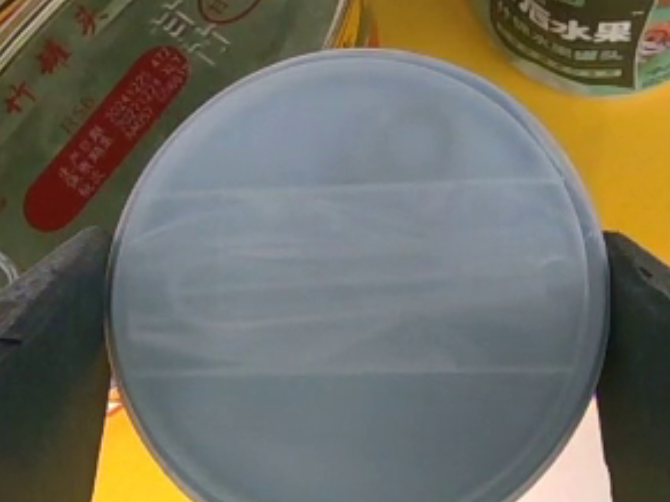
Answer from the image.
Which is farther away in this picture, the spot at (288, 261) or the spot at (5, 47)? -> the spot at (5, 47)
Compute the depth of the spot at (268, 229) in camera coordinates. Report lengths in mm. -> 134 mm
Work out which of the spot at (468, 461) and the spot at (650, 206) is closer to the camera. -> the spot at (468, 461)
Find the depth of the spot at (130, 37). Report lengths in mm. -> 205 mm
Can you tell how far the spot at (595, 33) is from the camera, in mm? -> 180 mm
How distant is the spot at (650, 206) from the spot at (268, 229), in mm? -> 114 mm
